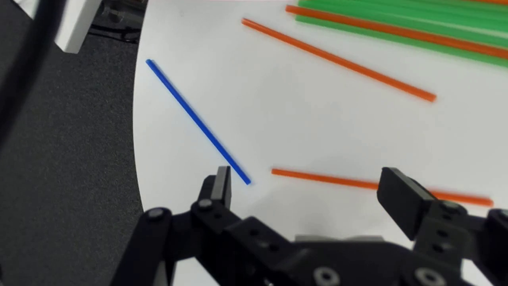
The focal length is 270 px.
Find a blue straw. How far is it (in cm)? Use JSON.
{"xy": [198, 122], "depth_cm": 41.7}
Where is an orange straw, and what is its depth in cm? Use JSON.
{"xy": [325, 178], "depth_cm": 36.2}
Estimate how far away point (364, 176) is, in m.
0.344
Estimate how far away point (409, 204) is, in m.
0.130
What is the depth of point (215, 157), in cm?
41.9
